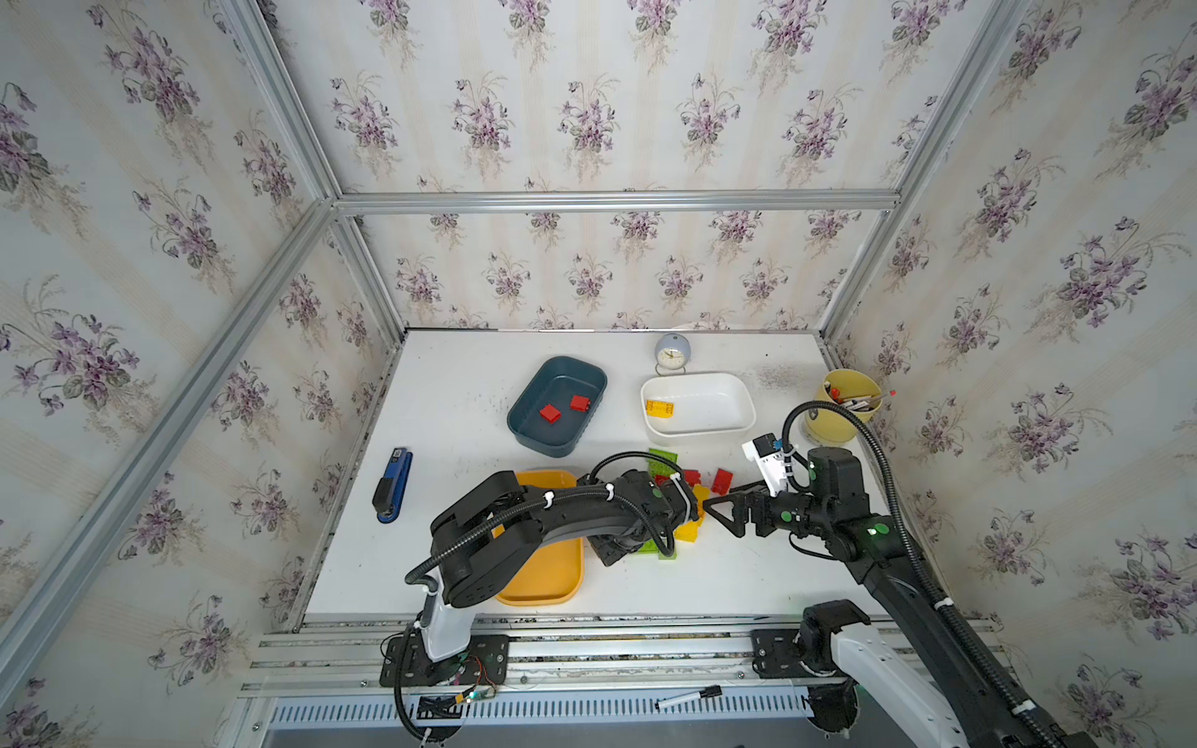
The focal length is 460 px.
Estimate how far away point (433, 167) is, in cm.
98.3
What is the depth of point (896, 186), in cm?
97.9
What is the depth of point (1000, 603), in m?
0.77
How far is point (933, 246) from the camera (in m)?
0.93
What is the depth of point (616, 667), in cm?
74.1
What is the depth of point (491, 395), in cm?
109.7
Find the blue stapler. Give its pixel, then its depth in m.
(388, 498), 0.885 m
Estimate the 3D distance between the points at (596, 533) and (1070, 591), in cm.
70.0
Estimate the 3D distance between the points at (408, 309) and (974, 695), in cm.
127.3
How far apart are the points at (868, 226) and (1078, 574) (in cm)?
75.9
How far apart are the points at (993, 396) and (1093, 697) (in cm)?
44.2
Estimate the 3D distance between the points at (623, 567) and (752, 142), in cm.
88.4
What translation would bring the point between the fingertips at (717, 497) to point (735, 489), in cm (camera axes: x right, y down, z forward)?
3.8, -0.7, 2.8
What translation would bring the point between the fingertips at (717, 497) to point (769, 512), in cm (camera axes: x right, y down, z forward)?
5.4, -0.2, -8.9
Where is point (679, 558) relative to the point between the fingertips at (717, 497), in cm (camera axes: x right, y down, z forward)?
-5.1, 13.8, 8.7
